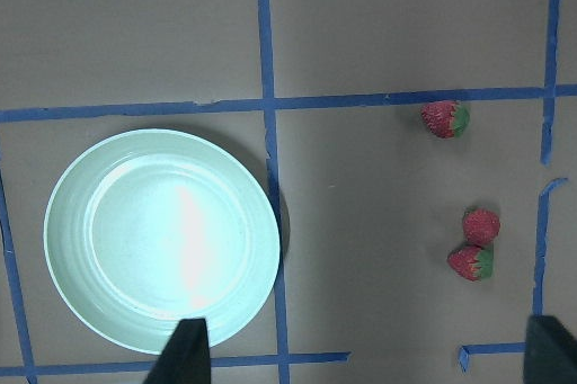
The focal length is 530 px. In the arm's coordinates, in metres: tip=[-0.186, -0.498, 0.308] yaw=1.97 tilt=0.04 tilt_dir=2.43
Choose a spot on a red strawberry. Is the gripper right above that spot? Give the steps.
Red strawberry: pixel (445, 117)
Going straight down, the gripper lands at: (335, 182)
Error right in the image ≈ 0.088 m
Error up in the image ≈ 0.054 m
Image right, in the arm's axes = (cos(yaw), sin(yaw)) = (cos(1.97), sin(1.97)) = (-0.389, 0.921)
Image up, in the arm's axes = (-sin(yaw), cos(yaw)) = (-0.921, -0.389)
Move = error right · image right + error up · image up = 0.088 · (-0.389, 0.921) + 0.054 · (-0.921, -0.389) = (-0.084, 0.060) m
Goal = tip + move = (-0.186, -0.498) + (-0.084, 0.060) = (-0.270, -0.438) m
Length of the move = √((-0.084)² + 0.060²) = 0.103 m
Lined up (within 0.02 m)? 0.103 ≥ 0.02, so no
